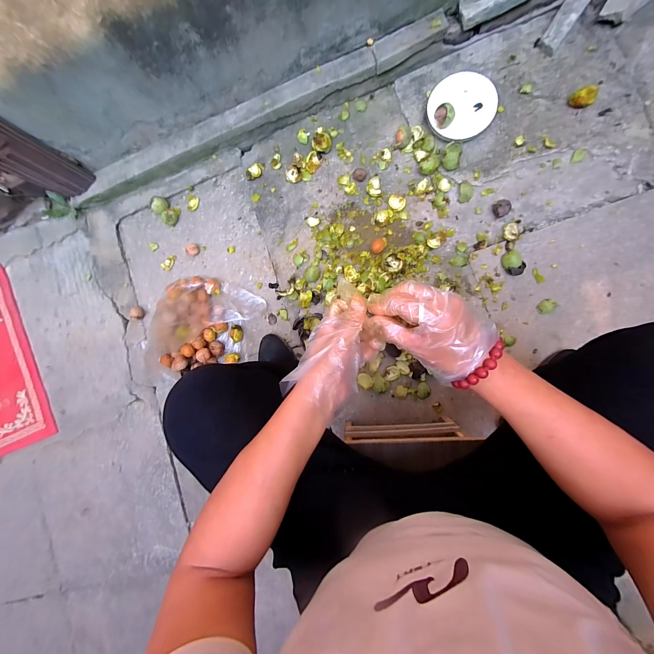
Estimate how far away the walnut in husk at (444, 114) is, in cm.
73.2
